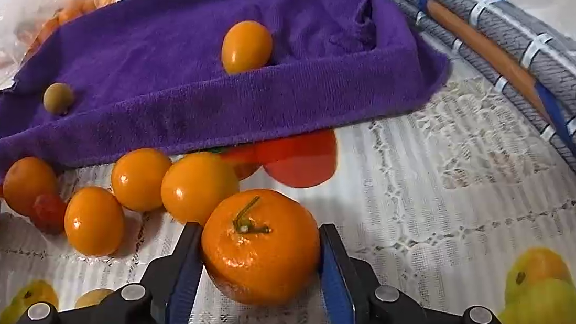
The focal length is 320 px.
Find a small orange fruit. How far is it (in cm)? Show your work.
Pixel: (139, 172)
Edge pixels: (132, 210), (145, 148)
Apparent size = √((145 - 132)² + (210 - 148)²) = 63 px
Physical size ≈ 3.0 cm
Depth = focal length × physical size / apparent size = 320 × 3.0 / 63 = 15.2 cm
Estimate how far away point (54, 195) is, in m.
0.16
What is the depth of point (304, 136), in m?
0.17
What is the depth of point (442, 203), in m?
0.12
